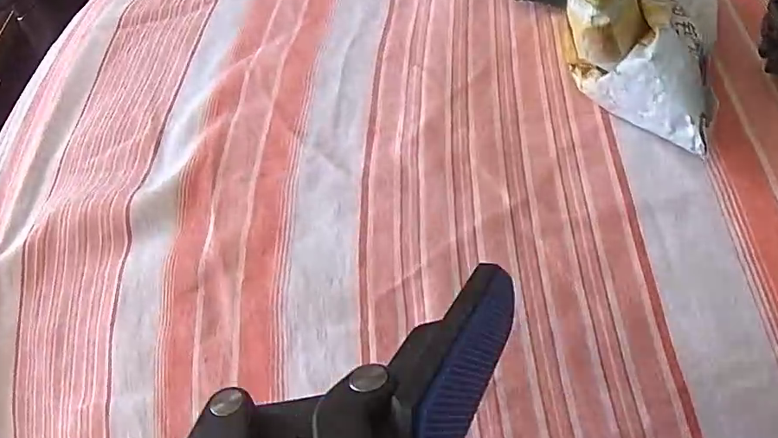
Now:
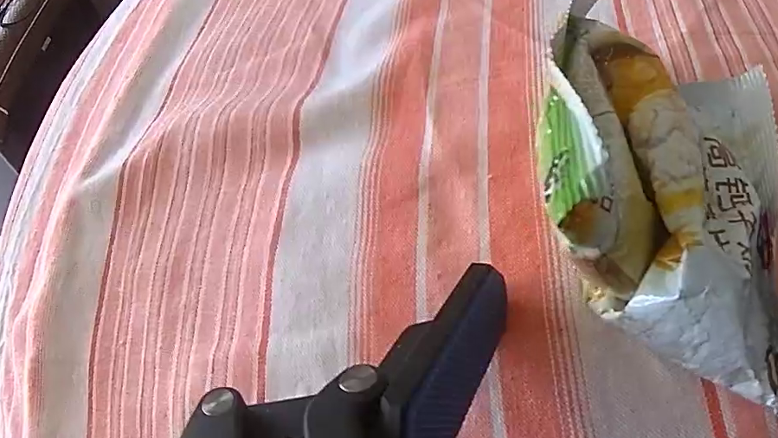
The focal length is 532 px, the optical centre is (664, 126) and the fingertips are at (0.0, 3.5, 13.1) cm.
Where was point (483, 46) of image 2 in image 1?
[260, 144]
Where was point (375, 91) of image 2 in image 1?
[178, 189]
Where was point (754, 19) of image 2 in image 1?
[501, 105]
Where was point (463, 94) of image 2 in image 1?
[239, 191]
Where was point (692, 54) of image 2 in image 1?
[422, 155]
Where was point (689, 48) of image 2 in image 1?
[420, 146]
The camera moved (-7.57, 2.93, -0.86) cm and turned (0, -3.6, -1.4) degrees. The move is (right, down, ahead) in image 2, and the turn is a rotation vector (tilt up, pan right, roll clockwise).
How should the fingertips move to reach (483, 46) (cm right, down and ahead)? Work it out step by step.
Same point in image 1: (260, 144)
Lens distortion: too large to triangulate
Estimated depth ≈ 16.7 cm
Right of the camera ≈ -6.0 cm
Down from the camera ≈ -2.6 cm
From the fingertips = (right, down, depth) - fingertips = (-6.0, -2.6, 16.7) - (0.0, 3.5, 13.1) = (-6.0, -6.1, 3.6) cm
If I closed now, would that point be between the fingertips? no
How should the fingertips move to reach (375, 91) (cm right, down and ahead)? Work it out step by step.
Same point in image 1: (178, 189)
Lens distortion: too large to triangulate
Estimated depth ≈ 15.2 cm
Right of the camera ≈ -9.3 cm
Down from the camera ≈ -1.1 cm
From the fingertips = (right, down, depth) - fingertips = (-9.3, -1.1, 15.2) - (0.0, 3.5, 13.1) = (-9.3, -4.6, 2.1) cm
If I closed now, would that point be between the fingertips? no
